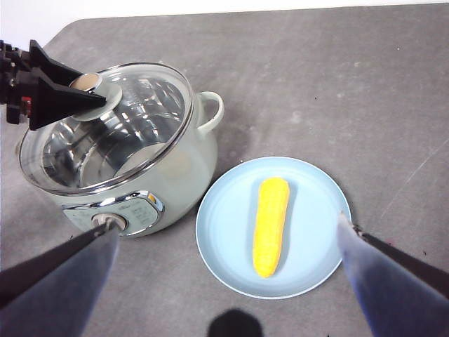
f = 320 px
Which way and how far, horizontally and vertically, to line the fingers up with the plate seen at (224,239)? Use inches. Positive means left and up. [+0.3, -6.9]
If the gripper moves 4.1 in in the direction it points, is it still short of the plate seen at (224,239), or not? yes
